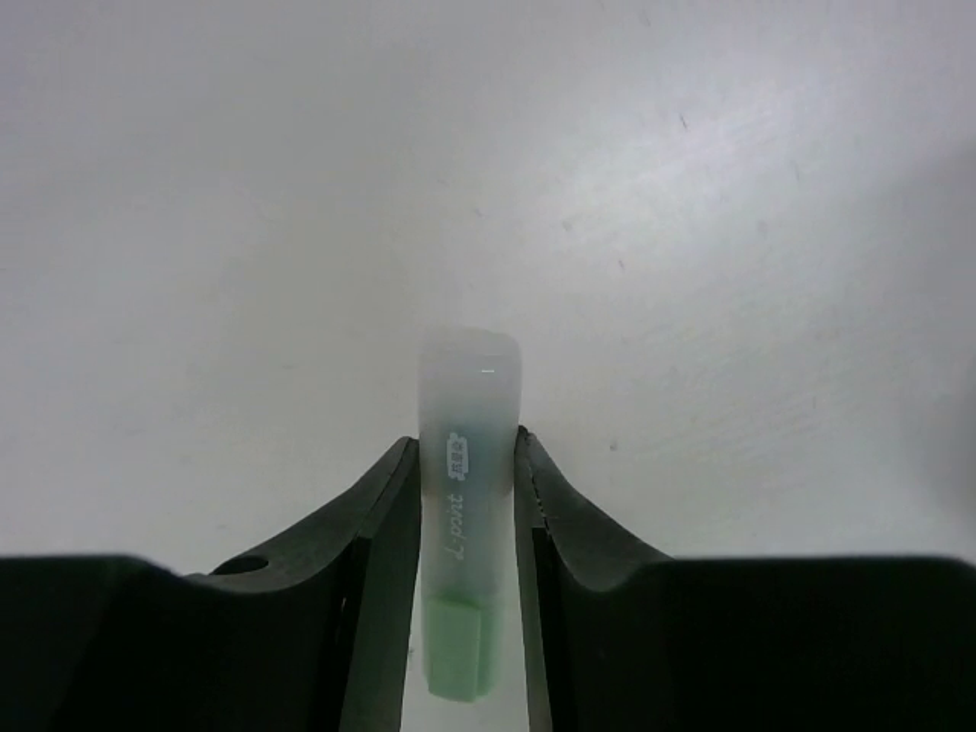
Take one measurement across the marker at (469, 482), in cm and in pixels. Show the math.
Real span ≈ 13.9 cm
Opposite edges: (469, 328), (469, 700)
Span in pixels = 700 - 328 = 372 px
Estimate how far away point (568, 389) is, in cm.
24.8
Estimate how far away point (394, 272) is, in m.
0.264
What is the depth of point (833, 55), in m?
0.227
